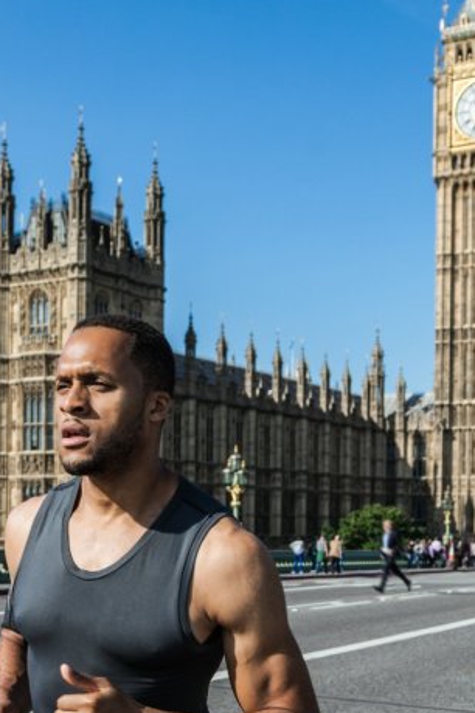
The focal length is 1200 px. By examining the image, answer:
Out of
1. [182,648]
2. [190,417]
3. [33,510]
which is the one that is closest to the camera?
[182,648]

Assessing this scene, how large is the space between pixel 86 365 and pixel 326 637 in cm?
1444

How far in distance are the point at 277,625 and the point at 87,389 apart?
62cm

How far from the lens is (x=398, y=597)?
27.3 m

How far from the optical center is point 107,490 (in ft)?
8.20

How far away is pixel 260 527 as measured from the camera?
231 ft

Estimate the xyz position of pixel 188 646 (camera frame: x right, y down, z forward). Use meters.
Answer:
(-0.10, 0.56, 2.28)

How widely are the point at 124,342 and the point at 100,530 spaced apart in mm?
396

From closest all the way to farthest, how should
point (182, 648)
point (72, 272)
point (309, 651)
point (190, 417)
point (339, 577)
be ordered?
point (182, 648) → point (309, 651) → point (339, 577) → point (72, 272) → point (190, 417)

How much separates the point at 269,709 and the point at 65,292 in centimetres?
5164

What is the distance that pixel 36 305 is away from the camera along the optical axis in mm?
54748

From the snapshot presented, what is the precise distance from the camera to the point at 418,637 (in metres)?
16.6

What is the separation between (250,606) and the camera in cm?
229

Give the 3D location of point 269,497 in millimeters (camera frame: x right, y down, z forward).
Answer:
(1916, 8522, 71844)

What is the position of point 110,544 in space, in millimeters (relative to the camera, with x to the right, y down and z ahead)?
(-261, 385, 2433)

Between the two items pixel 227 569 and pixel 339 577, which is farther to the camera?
pixel 339 577

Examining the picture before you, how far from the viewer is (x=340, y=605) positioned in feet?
77.8

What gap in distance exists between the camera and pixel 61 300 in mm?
53549

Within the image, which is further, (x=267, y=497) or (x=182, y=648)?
(x=267, y=497)

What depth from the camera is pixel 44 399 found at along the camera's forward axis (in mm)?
53716

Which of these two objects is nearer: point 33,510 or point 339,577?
point 33,510

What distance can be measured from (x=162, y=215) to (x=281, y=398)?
1913cm

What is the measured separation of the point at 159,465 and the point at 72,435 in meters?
0.21
